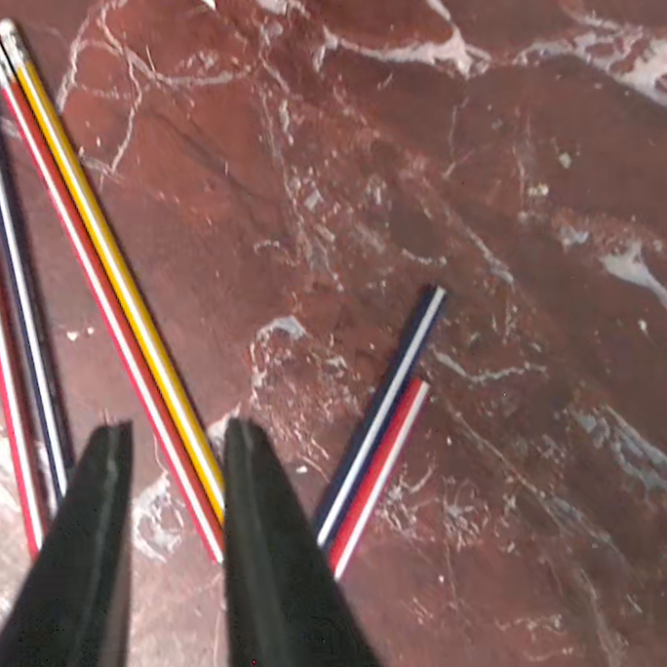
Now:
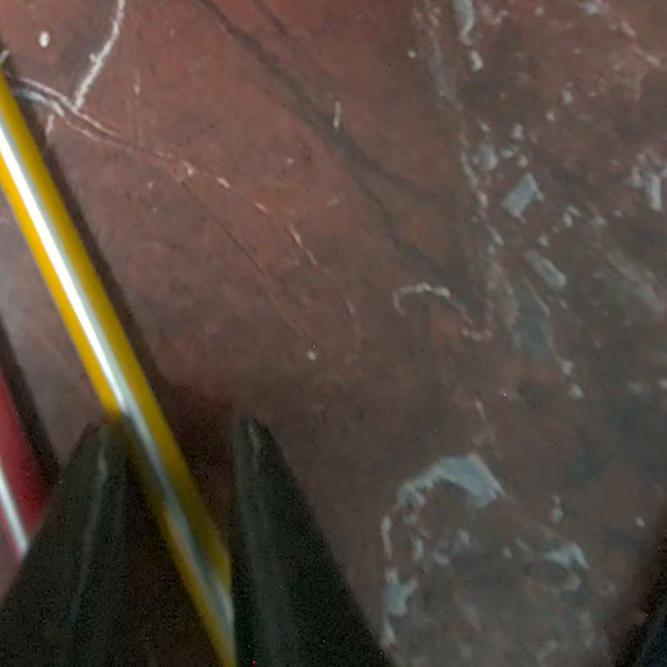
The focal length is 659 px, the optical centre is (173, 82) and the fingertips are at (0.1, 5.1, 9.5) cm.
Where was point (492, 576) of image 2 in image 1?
[301, 370]
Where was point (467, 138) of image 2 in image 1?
[287, 175]
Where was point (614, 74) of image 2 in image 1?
[357, 142]
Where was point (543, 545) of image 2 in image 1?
[325, 356]
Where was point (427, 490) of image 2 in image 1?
[271, 332]
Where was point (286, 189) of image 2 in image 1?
[204, 201]
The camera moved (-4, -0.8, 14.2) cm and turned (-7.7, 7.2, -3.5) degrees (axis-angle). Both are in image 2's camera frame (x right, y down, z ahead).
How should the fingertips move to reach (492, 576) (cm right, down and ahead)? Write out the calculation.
Same point in image 1: (301, 370)
Lens distortion: small
Corrected for the turn = (301, 370) rotated by (7.7, -7.2, 3.5) degrees = (199, 271)
Disparity in y = 271 - 576 = -305 px
Pixels from centre = 271 - 82 = 189 px
Depth = (focal length × move down - pixels from centre × move ahead) / disparity = (659 × (-0.8) - 189 × 14.2) / (-305) = (-527.2 - 2683.8) / (-305) = -3211 / (-305) = 10.5 cm
Right of the camera ≈ 5.1 cm
Down from the camera ≈ 7.4 cm
From the fingertips = (right, down, depth) - fingertips = (5.1, 7.4, 10.5) - (0.1, 5.1, 9.5) = (5.0, 2.3, 1.0) cm
Between the fingers? no
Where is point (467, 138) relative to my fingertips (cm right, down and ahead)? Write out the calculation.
Same point in image 1: (287, 175)
Lens distortion: small
Corrected for the turn = (287, 175) rotated by (7.7, -7.2, 3.5) degrees = (199, 89)
Disparity in x = 199 - 467 = -268 px
Pixels from centre = 199 - 173 = 26 px
Depth = (focal length × move right - pixels from centre × move ahead) / disparity = (659 × (-4) - 26 × 14.2) / (-268) = (-2636 - 369.2) / (-268) = -3005.2 / (-268) = 11.2 cm
Right of the camera = (x - centre x) × depth / focal length = (467 - 173) × 11.2 / 659 = 5.0 cm
Down from the camera = (y - centre y) × depth / focal length = (138 - 82) × 11.2 / 659 = 1.0 cm
From the fingertips = (right, down, depth) - fingertips = (5.0, 1.0, 11.2) - (0.1, 5.1, 9.5) = (4.9, -4.1, 1.7) cm
Between the fingers? no
